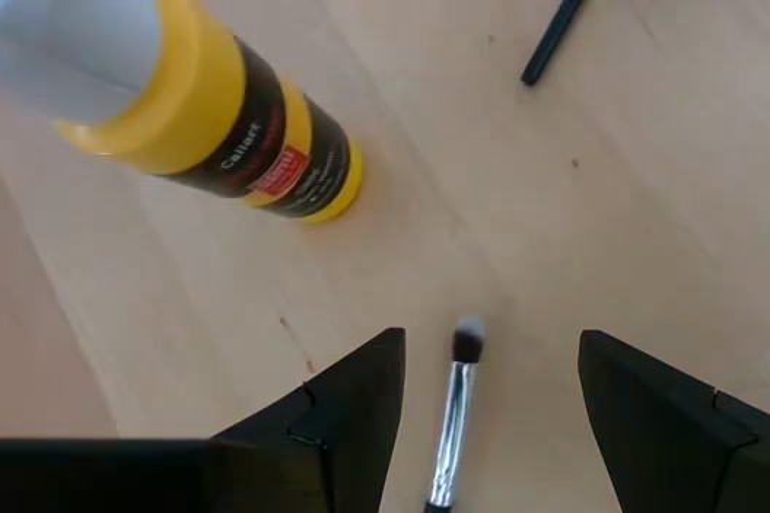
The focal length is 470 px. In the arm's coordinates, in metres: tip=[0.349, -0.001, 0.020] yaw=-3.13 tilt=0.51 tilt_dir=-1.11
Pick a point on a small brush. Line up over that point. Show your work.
Small brush: at (470, 327)
Where the gripper would land: (505, 343)
Offset right in the picture ≈ -0.010 m
Offset up in the picture ≈ 0.004 m
Picture right, in the arm's axes = (cos(yaw), sin(yaw)) = (cos(-3.13), sin(-3.13)) = (-1.000, -0.012)
Picture up, in the arm's axes = (-sin(yaw), cos(yaw)) = (0.012, -1.000)
Move = offset right × picture right + offset up × picture up = -0.010 × (-1.000, -0.012) + 0.004 × (0.012, -1.000) = (0.010, -0.004) m
Goal = tip + move = (0.349, -0.001) + (0.010, -0.004) = (0.359, -0.005) m
Distance to move = √(0.010² + (-0.004)²) = 0.011 m
Lined up to begin with (within 0.02 m)? 0.011 < 0.02, so yes
